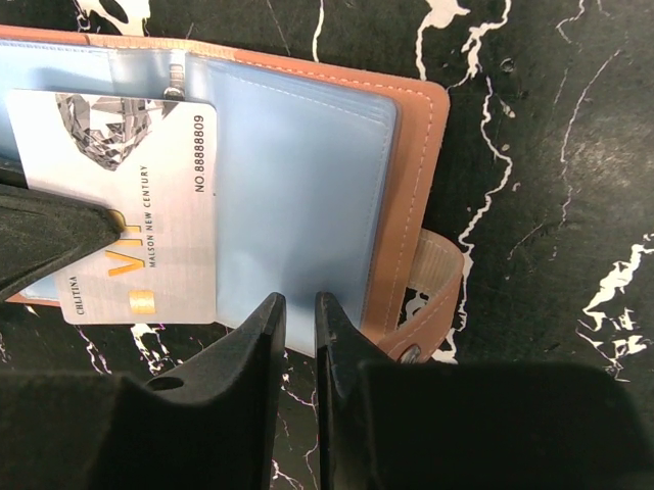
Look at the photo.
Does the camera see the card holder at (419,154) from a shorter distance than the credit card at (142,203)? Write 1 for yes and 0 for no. 1
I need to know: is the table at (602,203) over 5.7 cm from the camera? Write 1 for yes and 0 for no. 1
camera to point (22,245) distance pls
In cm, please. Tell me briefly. Point (22,245) lies at roughly 12.8 cm from the camera.
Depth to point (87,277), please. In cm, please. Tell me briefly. Along the camera's viewing axis, point (87,277) is 14.8 cm out.
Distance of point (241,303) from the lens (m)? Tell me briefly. In this image, the depth of point (241,303) is roughly 0.159 m.
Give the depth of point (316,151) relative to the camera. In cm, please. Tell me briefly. The camera sees point (316,151) at a depth of 12.0 cm.
